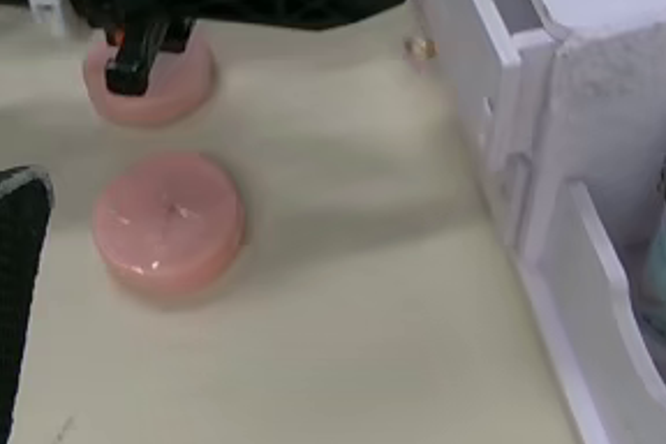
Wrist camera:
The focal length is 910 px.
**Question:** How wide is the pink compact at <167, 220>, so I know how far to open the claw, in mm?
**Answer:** 52

